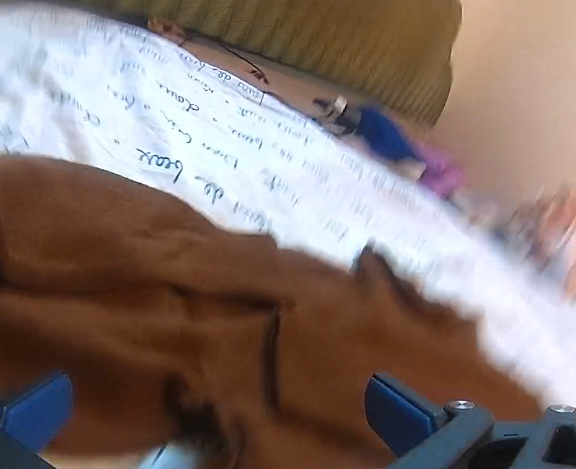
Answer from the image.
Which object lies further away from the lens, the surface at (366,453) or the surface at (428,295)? the surface at (428,295)
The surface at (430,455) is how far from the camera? 7.8 cm
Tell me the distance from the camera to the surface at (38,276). 17.6 cm
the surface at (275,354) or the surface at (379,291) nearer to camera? the surface at (275,354)
